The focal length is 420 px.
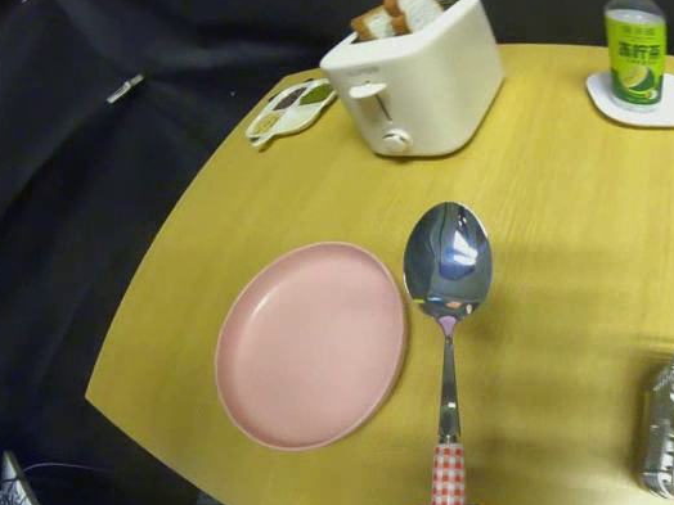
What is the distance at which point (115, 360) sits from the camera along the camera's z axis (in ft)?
1.780

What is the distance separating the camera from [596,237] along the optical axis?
309 millimetres

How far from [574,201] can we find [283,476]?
0.379 m

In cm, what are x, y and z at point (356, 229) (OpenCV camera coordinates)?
(2.0, -2.8, 45.0)

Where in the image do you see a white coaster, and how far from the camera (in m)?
(654, 106), 0.351 m

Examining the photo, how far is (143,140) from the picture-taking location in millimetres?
1067

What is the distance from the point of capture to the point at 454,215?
182 millimetres

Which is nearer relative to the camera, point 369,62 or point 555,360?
point 555,360

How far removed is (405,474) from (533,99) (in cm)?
50.3

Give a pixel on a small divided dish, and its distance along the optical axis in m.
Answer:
(290, 111), 0.722 m

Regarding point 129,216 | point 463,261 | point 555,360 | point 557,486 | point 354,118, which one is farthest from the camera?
point 129,216

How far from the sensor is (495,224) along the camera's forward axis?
0.368 meters

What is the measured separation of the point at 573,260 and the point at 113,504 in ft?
4.465

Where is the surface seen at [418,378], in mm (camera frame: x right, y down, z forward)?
(61, 110, 303)

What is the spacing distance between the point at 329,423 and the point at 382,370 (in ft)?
0.212

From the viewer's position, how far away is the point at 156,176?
1116 millimetres

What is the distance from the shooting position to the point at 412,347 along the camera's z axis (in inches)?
12.78

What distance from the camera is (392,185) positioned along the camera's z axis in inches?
18.49

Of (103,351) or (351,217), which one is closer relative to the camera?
(351,217)
